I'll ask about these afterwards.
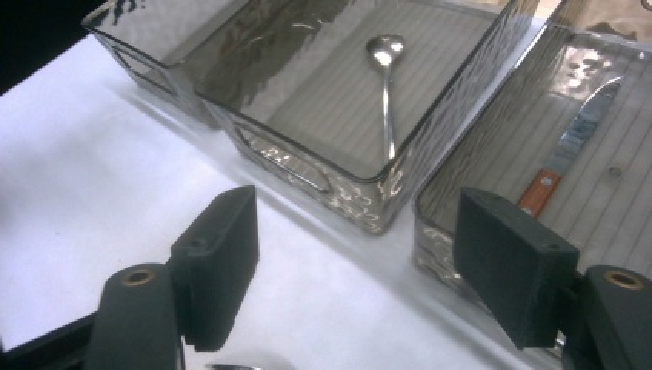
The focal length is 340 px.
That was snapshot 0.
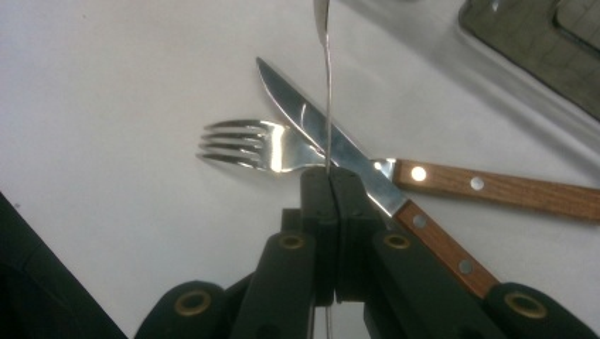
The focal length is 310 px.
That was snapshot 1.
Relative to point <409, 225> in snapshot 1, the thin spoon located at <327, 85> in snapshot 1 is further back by 2.9 centimetres.
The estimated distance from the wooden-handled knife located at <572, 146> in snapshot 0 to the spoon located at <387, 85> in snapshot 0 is 14.8 centimetres.
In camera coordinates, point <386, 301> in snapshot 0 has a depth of 21.1 centimetres.
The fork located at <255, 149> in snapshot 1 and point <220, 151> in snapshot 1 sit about 2.3 centimetres from each other.
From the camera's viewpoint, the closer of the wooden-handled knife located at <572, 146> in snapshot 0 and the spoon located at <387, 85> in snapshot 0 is the wooden-handled knife.
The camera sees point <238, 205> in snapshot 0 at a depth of 8.6 centimetres.
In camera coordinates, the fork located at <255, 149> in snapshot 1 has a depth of 15.1 centimetres.
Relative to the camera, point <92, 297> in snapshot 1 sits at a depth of 15.9 centimetres.
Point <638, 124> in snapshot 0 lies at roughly 23.6 centimetres from the camera.
